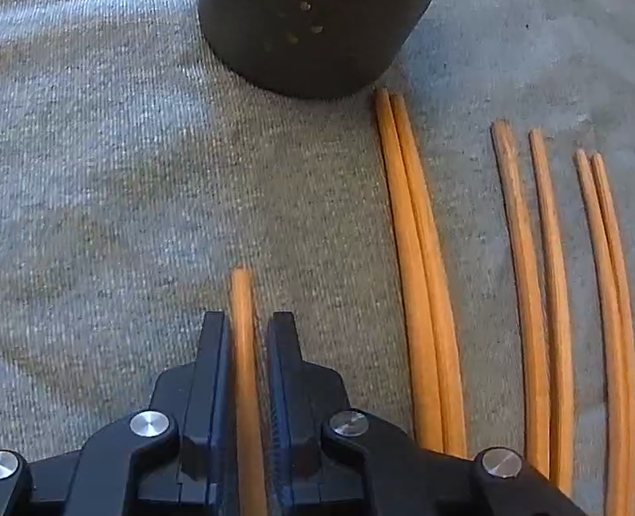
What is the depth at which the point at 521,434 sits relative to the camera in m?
0.145

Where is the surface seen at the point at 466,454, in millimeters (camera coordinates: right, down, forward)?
(46, 59, 136)

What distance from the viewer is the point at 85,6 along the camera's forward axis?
144mm

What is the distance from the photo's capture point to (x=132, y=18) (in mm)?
147

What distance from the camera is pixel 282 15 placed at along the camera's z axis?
0.122 metres

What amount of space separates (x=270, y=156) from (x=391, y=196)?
40mm

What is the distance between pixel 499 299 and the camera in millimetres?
156

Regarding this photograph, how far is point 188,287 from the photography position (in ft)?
0.428

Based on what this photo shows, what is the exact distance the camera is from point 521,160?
6.96 inches

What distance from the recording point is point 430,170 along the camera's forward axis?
0.163 metres

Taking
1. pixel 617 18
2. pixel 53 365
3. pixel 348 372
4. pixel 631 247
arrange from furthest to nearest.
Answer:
pixel 617 18 → pixel 631 247 → pixel 348 372 → pixel 53 365

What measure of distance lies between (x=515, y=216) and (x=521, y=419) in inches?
2.71

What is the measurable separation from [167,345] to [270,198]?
0.171 ft

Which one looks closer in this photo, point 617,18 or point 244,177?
point 244,177

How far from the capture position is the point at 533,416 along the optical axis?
0.470 ft

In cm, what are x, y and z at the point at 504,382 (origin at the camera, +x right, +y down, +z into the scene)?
(6.1, 4.1, 14.8)

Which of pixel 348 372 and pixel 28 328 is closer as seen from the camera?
pixel 28 328

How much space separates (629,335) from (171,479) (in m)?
0.173

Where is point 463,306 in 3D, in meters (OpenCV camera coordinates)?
(0.047, 0.016, 0.152)

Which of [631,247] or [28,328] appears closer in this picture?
[28,328]

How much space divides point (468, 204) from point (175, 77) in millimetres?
107

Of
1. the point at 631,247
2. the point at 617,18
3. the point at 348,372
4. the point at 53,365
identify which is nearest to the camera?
the point at 53,365

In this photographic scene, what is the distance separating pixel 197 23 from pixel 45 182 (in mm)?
77
